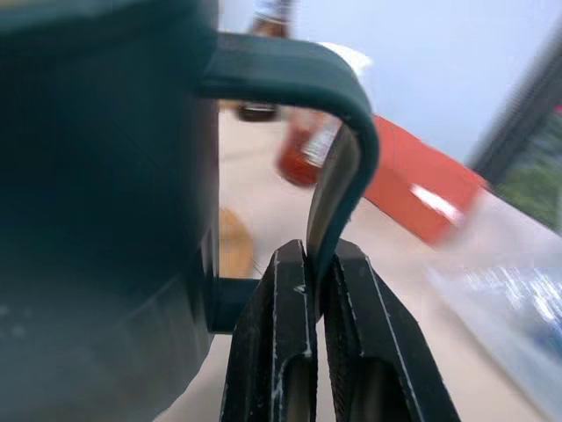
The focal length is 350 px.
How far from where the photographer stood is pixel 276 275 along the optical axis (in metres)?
0.07

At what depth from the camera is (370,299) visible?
6.7 cm

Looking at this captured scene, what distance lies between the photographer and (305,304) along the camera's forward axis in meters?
0.07

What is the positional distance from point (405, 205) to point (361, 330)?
1.050 feet

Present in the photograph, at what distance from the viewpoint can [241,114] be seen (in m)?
0.45

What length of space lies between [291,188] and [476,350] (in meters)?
0.22

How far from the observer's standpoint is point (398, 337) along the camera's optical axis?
61mm

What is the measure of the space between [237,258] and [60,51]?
22.3 cm

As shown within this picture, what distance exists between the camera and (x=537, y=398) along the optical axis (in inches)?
9.30

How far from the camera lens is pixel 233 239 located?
28.9cm

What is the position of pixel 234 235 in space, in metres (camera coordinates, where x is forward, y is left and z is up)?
(0.293, 0.035, -0.020)

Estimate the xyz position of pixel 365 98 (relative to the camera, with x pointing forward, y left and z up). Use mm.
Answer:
(62, -16, 20)

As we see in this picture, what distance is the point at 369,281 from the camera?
0.232 ft

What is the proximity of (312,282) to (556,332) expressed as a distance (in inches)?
11.95

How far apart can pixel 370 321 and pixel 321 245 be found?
0.058ft

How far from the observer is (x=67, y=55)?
6.1 cm

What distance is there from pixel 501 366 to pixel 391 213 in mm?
169

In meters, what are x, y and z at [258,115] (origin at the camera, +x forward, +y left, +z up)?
(0.444, 0.023, 0.122)
